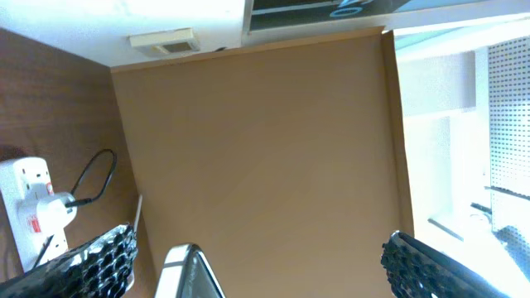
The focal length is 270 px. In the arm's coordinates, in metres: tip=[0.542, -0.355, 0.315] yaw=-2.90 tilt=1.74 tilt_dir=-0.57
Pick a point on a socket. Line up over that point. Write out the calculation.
Socket: pixel (25, 174)
Where the gripper would land: left of the picture
Error right in the picture ~ -0.153 m (measured in the arm's xy plane; from this camera angle, the point appears right of the landing spot)
Error up in the picture ~ 0.252 m
Picture right, in the arm's axes = (cos(yaw), sin(yaw)) = (cos(-2.90), sin(-2.90)) = (-0.971, -0.239)
Picture up, in the arm's axes = (-sin(yaw), cos(yaw)) = (0.239, -0.971)
Move = error right * picture right + error up * picture up = -0.153 * (-0.971, -0.239) + 0.252 * (0.239, -0.971) = (0.209, -0.208) m
Goal = tip + move = (0.542, -0.355) + (0.209, -0.208) = (0.751, -0.563) m
Length of the move = sqrt(0.209**2 + (-0.208)**2) = 0.295 m
Already lined up (within 0.02 m)? 0.295 >= 0.02, so no
